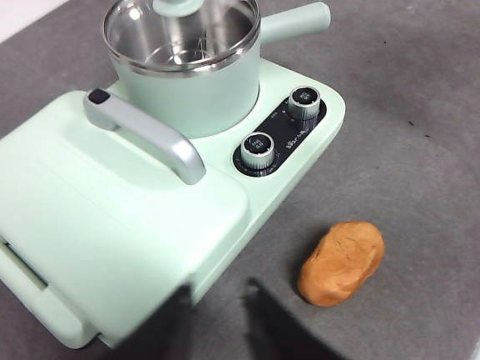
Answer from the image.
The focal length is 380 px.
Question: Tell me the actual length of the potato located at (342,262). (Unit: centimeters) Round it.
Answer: approx. 9 cm

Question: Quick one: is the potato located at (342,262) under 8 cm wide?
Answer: yep

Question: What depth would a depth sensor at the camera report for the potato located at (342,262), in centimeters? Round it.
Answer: approx. 33 cm

